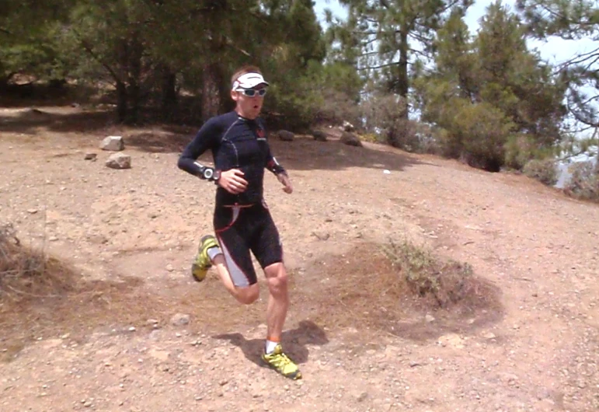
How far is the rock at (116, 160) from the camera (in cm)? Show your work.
Endpoints: (105, 162), (131, 162)
True size: about 31.5 cm
Apparent size = 131 - 105 = 26 px
Focal length: about 710 px
Depth = focal length * true size / apparent size = 710 * 31.5 / 26 = 860.2 cm
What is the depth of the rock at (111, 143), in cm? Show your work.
Endpoints: (99, 144), (124, 144)
True size: about 35.4 cm
Apparent size = 124 - 99 = 25 px
Depth = focal length * true size / apparent size = 710 * 35.4 / 25 = 1005.4 cm
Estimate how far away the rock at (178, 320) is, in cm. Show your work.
Endpoints: (170, 319), (190, 321)
True size: about 12.8 cm
Apparent size = sqrt((190 - 170)^2 + (321 - 319)^2) = 20 px
Depth = focal length * true size / apparent size = 710 * 12.8 / 20 = 454.4 cm
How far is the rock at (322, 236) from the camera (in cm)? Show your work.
Endpoints: (311, 234), (330, 235)
True size: about 16.7 cm
Apparent size = sqrt((330 - 311)^2 + (235 - 234)^2) = 19 px
Depth = focal length * true size / apparent size = 710 * 16.7 / 19 = 624.1 cm
